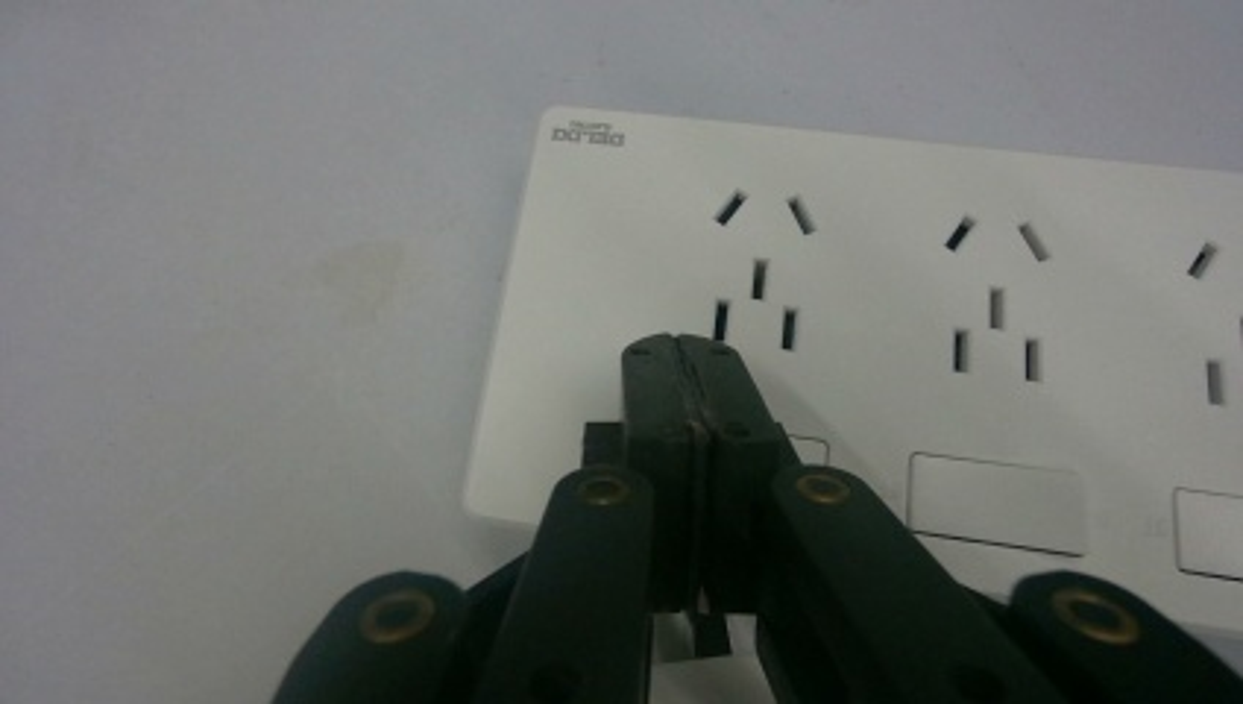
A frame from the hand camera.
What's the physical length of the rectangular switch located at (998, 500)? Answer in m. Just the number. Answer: 0.029
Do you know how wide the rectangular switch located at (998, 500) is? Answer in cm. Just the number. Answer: 1.4
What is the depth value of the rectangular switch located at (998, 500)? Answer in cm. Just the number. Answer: 11.1
